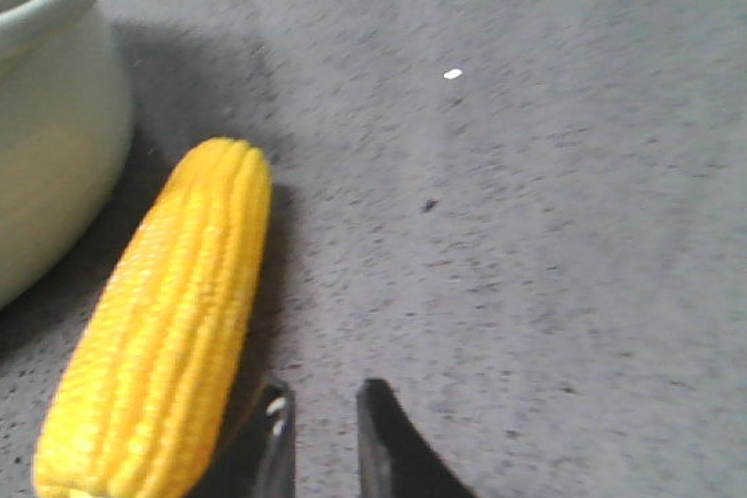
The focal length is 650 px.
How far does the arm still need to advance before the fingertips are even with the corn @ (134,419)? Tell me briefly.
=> The corn: 0.061 meters.
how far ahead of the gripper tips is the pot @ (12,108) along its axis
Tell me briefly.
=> Approximately 0.121 meters.
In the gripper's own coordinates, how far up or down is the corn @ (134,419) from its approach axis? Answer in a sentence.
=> The gripper's vertical error to the corn @ (134,419), expressed in its own frame, is 0.041 meters down.
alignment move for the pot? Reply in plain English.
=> 0.100 meters to the left and 0.038 meters up in the end effector's frame.
